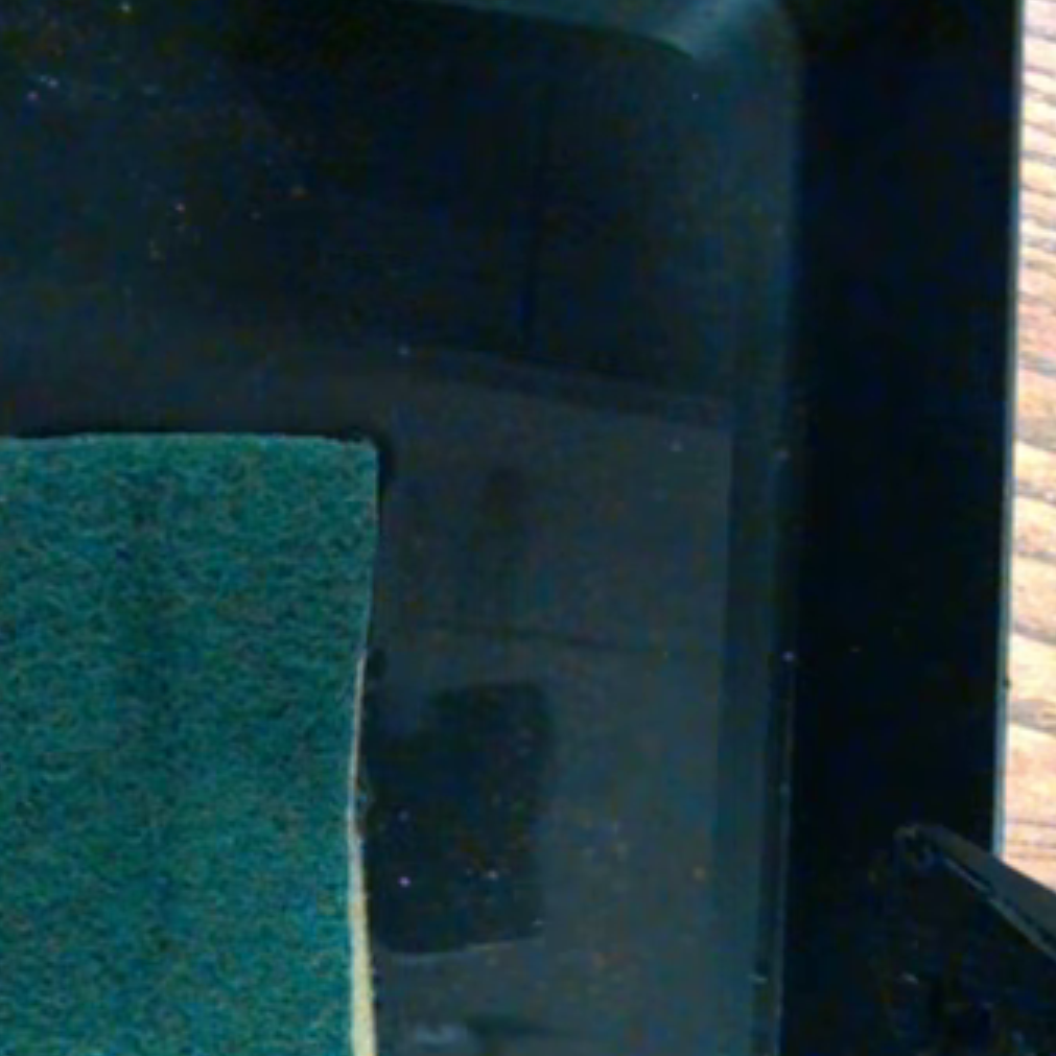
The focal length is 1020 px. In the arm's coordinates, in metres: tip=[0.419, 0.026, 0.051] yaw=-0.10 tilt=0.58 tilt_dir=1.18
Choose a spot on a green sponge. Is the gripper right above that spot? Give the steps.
Green sponge: at (142, 731)
Going straight down, the gripper lands at: (368, 809)
Error right in the picture ~ -0.028 m
Error up in the picture ~ 0.010 m
Picture right, in the arm's axes = (cos(yaw), sin(yaw)) = (cos(-0.10), sin(-0.10)) = (0.995, -0.100)
Picture up, in the arm's axes = (-sin(yaw), cos(yaw)) = (0.100, 0.995)
Move = error right * picture right + error up * picture up = -0.028 * (0.995, -0.100) + 0.010 * (0.100, 0.995) = (-0.027, 0.013) m
Goal = tip + move = (0.419, 0.026) + (-0.027, 0.013) = (0.392, 0.039) m
Distance to move = sqrt((-0.027)**2 + 0.013**2) = 0.030 m
Lined up (within 0.02 m)? 0.030 >= 0.02, so no
